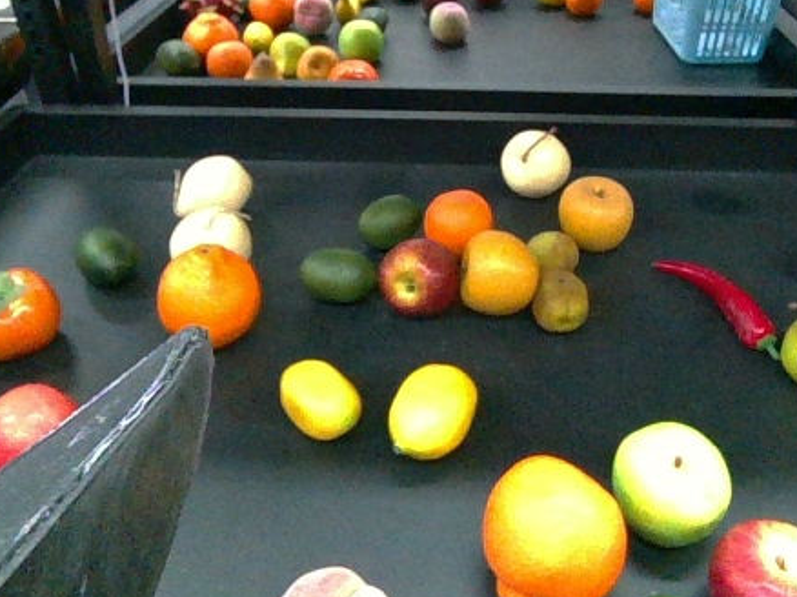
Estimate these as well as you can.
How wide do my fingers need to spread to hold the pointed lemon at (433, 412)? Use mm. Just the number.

68

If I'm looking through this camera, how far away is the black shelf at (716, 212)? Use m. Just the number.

0.903

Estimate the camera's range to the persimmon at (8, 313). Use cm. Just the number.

65.6

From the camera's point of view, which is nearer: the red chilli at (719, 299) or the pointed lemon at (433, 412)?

pointed lemon

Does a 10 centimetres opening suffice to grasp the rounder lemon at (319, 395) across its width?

yes

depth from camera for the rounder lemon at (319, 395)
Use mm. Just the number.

600

